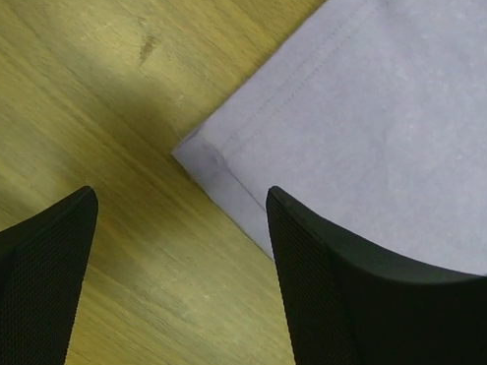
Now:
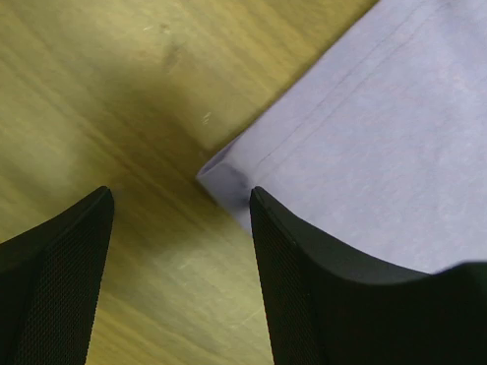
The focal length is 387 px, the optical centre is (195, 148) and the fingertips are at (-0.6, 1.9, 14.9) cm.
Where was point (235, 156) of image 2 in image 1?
[206, 134]
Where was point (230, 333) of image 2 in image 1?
[205, 302]
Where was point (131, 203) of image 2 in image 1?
[111, 178]
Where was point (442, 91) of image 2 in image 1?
[385, 77]
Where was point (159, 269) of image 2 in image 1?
[139, 241]
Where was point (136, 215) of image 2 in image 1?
[116, 191]
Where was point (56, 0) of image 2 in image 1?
out of view
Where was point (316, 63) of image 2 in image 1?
[275, 52]
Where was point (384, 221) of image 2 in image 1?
[341, 195]
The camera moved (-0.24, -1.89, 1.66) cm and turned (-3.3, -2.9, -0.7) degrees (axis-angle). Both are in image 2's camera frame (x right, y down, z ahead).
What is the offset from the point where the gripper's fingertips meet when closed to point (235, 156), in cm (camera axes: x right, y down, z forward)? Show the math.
In image 1: (206, 134)
Lens distortion: small
With the camera's turn undone = (206, 134) rotated by (3.3, 2.9, 0.7) degrees = (226, 112)
Parallax in y = 112 − 156 = -44 px
Pixels from centre = 112 − 148 = -36 px
Depth = (focal length × move down − pixels from centre × move ahead) / parallax = (387 × (-1.89) − (-36) × 1.66) / (-44) = (-731.43 − (-59.76)) / (-44) = -671.67 / (-44) = 15.3 cm
Right of the camera = (x − centre x) × depth / focal length = (235 − 195) × 15.3 / 387 = 1.6 cm
Down from the camera = (y − centre y) × depth / focal length = (156 − 148) × 15.3 / 387 = 0.3 cm
Offset = (right, down, depth) − fingertips = (1.6, 0.3, 15.3) − (-0.6, 1.9, 14.9) = (2.2, -1.6, 0.4) cm
Would the fingertips close on that exact spot? maybe
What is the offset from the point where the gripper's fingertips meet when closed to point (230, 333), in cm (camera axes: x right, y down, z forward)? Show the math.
In image 1: (205, 302)
Lens distortion: small
With the camera's turn undone = (205, 302) rotated by (3.3, 2.9, 0.7) degrees = (223, 277)
Parallax in y = 277 − 333 = -56 px
Pixels from centre = 277 − 148 = 129 px
Depth = (focal length × move down − pixels from centre × move ahead) / parallax = (387 × (-1.89) − 129 × 1.66) / (-56) = (-731.43 − 214.14) / (-56) = -945.57 / (-56) = 16.9 cm
Right of the camera = (x − centre x) × depth / focal length = (230 − 195) × 16.9 / 387 = 1.5 cm
Down from the camera = (y − centre y) × depth / focal length = (333 − 148) × 16.9 / 387 = 8.1 cm
Offset = (right, down, depth) − fingertips = (1.5, 8.1, 16.9) − (-0.6, 1.9, 14.9) = (2.1, 6.2, 2.0) cm
Would the fingertips close on that exact spot? no
